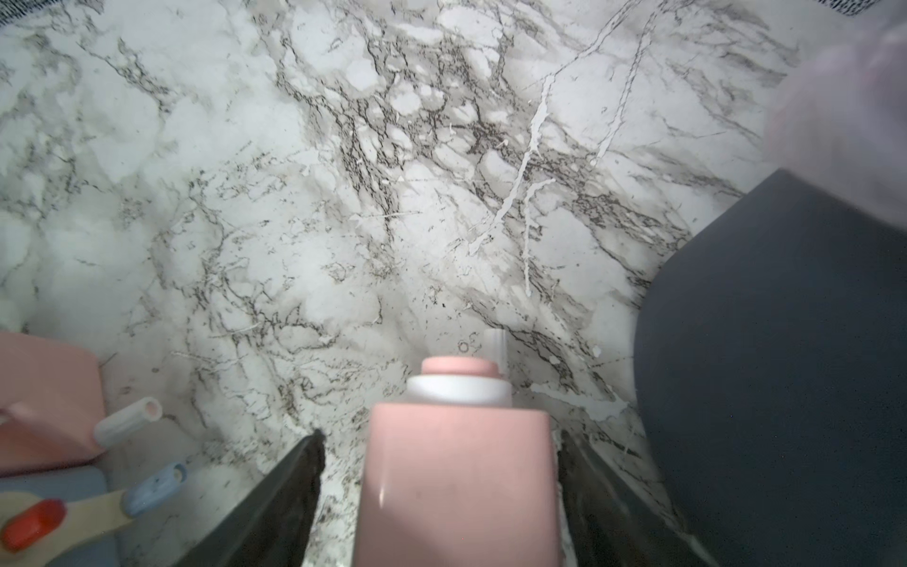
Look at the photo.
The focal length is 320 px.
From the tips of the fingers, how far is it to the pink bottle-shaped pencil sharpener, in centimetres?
About 1.9cm
